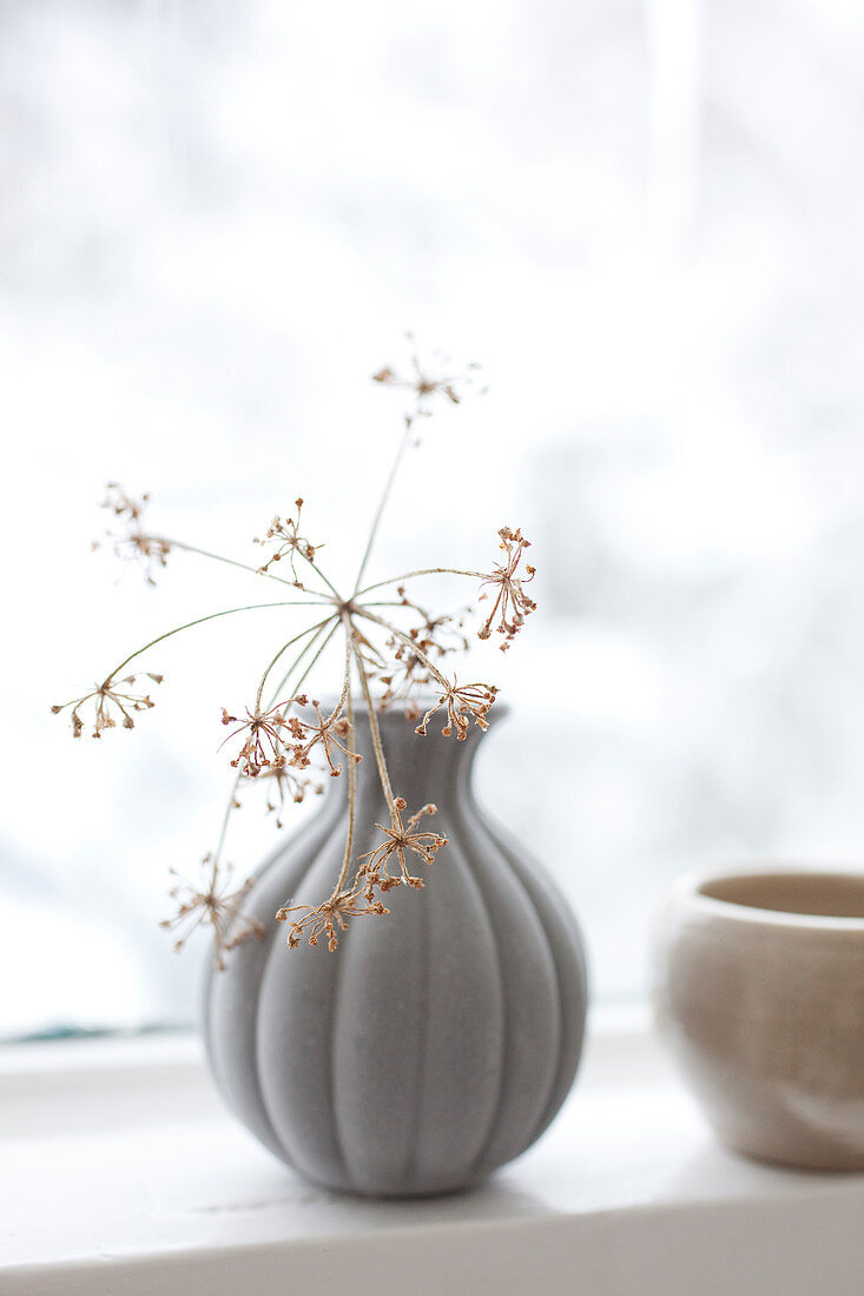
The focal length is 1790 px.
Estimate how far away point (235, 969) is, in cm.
49.8
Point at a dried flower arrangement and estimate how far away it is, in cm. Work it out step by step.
Position in the image: (301, 718)
Edges: (223, 967), (441, 376)
Size in pixels = √((441 - 223)² + (967 - 376)²) = 630 px
True size ≈ 16.8 cm
Depth = focal length · true size / size in pixels = 1790 · 16.8 / 630 = 47.7 cm
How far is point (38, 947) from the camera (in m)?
0.627
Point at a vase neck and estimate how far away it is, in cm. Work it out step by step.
Position in the image: (417, 755)
Edges: (357, 739), (469, 772)
Size in pixels = √((469 - 357)² + (772 - 739)²) = 117 px
True size ≈ 3.3 cm
Depth = focal length · true size / size in pixels = 1790 · 3.3 / 117 = 50.5 cm
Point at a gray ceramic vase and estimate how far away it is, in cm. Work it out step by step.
Position in the image: (402, 997)
Edges: (360, 1191), (473, 728)
Size in pixels = √((473 - 360)² + (1191 - 728)²) = 477 px
True size ≈ 13.0 cm
Depth = focal length · true size / size in pixels = 1790 · 13.0 / 477 = 48.8 cm
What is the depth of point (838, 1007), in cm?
51.0
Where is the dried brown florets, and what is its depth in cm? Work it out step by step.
Position in the image: (508, 588)
Edges: (502, 650), (516, 529)
Size in pixels = √((516 - 502)² + (650 - 529)²) = 122 px
True size ≈ 3.1 cm
Depth = focal length · true size / size in pixels = 1790 · 3.1 / 122 = 45.5 cm
